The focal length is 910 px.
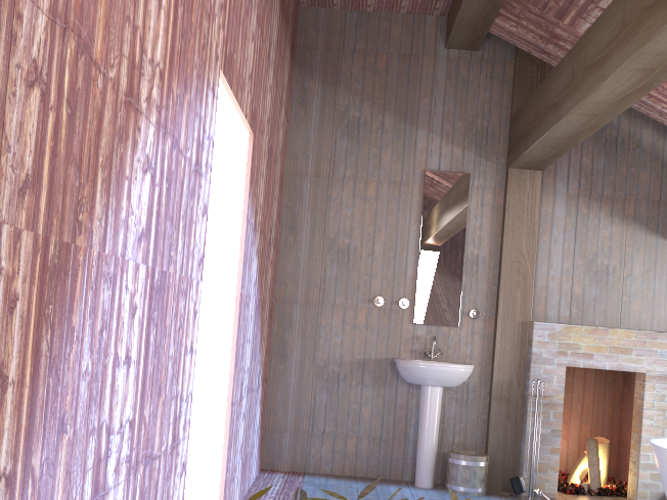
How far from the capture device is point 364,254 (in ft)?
23.2

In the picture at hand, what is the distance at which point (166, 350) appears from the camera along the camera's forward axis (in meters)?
2.95

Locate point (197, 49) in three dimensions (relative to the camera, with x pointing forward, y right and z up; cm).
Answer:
(314, -47, 69)

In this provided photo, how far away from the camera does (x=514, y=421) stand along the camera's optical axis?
688cm

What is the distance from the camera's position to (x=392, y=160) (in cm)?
713

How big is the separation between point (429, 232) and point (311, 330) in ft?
3.89

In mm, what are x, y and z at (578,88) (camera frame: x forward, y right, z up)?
(5075, 1344, 885)

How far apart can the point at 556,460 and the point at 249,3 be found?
418cm

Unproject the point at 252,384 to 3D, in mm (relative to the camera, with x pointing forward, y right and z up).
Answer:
(5795, -524, -870)

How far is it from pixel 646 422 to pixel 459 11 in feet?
10.8

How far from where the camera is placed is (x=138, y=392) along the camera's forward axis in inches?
102

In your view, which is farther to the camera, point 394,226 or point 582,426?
point 582,426

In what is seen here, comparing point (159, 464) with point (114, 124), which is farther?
point (159, 464)

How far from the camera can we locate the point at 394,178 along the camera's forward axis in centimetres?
712

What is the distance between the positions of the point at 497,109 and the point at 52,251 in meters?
5.80

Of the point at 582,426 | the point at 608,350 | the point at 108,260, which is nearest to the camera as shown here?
the point at 108,260

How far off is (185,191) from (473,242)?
4.29 m

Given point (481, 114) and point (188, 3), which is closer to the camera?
point (188, 3)

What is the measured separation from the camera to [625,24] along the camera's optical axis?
431 cm

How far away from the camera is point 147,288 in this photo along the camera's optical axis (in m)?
2.62

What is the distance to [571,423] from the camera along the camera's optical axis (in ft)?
26.7

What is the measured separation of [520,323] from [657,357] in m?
1.03

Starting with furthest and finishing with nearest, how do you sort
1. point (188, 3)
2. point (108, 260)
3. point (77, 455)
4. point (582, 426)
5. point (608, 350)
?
point (582, 426)
point (608, 350)
point (188, 3)
point (108, 260)
point (77, 455)
